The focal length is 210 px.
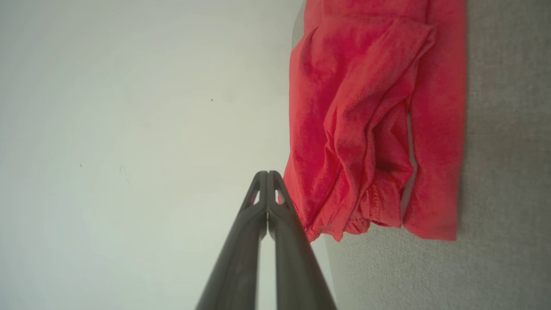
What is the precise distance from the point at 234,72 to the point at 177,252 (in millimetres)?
559

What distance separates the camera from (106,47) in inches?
20.20

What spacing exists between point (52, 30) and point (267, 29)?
0.539 meters

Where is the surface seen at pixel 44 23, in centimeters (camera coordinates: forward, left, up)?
(48.8, 57.2, 32.6)

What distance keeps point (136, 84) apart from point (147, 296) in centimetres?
65.6

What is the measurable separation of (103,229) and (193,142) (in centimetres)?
37.2

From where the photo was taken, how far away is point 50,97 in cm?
51.8

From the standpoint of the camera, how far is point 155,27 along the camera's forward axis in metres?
0.516

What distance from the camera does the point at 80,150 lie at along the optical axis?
551 millimetres

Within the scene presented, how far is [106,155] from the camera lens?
562mm

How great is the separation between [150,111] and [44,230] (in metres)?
0.468

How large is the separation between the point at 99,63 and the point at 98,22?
0.323 feet

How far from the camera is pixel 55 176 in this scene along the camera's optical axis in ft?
1.817

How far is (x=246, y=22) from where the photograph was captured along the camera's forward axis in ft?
1.746

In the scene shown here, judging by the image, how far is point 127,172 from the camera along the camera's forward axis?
22.75 inches

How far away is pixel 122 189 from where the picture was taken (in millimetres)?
585

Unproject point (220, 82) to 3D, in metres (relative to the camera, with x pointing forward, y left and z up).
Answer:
(0.557, 0.139, 0.189)

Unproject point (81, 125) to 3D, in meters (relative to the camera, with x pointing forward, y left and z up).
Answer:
(0.540, 0.505, 0.074)
